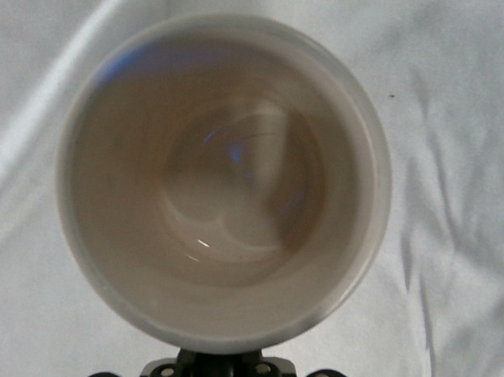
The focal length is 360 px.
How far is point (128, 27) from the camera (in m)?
0.22
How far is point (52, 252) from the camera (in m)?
0.23
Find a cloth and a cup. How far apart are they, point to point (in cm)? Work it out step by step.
Cloth: at (435, 333), depth ≈ 24.7 cm
Cup: at (224, 188), depth ≈ 17.0 cm
Offset in the image plane ≈ 17.3 cm
Depth offset = 24.7 - 17.0 = 7.7 cm
Straight-line distance = √(offset in the image plane² + depth offset²) = √(17.3² + 7.7²) = 18.9 cm
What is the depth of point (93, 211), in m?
0.11
